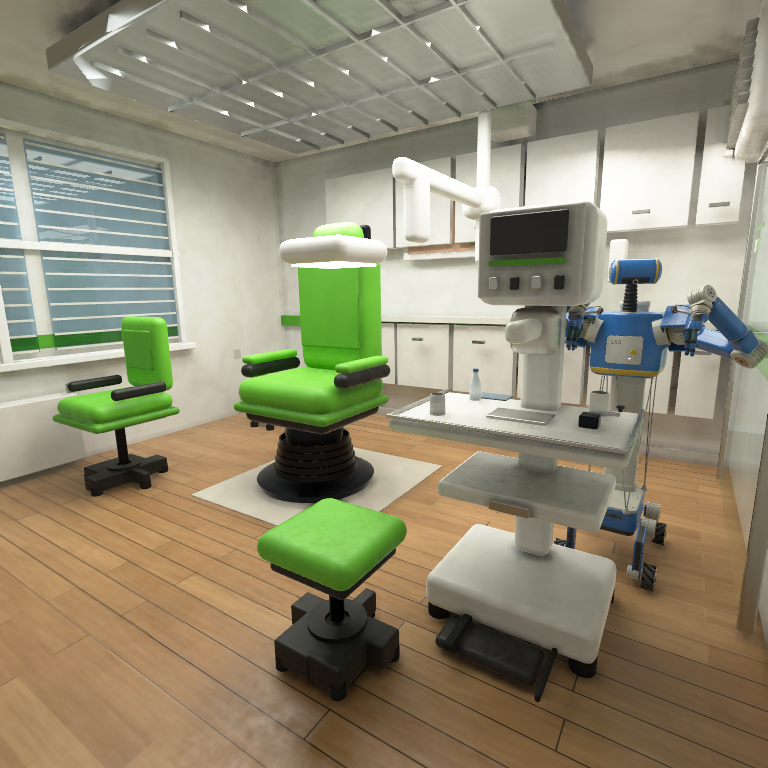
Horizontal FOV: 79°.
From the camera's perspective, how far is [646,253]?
147.91 inches

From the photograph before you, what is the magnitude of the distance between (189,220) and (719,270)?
4801mm

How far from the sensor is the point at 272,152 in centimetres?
527.6

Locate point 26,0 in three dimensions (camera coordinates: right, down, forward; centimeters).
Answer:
(-192.4, -206.4, 250.1)

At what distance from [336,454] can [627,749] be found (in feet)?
7.352

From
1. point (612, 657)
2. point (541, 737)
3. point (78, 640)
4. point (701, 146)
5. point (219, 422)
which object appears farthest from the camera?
point (219, 422)

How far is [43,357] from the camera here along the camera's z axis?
3785 millimetres

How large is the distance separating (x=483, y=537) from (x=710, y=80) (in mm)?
3651

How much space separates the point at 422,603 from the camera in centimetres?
214.1

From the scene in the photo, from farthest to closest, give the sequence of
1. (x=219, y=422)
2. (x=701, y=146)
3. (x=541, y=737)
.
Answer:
1. (x=219, y=422)
2. (x=701, y=146)
3. (x=541, y=737)

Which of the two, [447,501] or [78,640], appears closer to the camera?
[78,640]

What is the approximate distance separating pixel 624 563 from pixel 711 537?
2.189ft

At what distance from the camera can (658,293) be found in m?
3.760

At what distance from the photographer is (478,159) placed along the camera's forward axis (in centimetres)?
351.4

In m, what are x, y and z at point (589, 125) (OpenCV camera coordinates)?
(1.689, -2.125, 3.818)

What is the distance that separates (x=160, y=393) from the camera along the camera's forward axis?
3543 mm

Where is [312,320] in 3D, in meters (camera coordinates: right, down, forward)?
(-0.548, -0.487, 3.559)

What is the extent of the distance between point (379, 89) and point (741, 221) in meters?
2.779

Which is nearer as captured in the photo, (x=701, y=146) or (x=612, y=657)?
(x=612, y=657)

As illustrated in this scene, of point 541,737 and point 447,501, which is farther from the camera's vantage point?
point 447,501

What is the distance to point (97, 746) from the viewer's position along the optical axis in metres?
1.487

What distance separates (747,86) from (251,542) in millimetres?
3690

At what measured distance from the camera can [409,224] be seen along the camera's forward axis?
270.3 cm
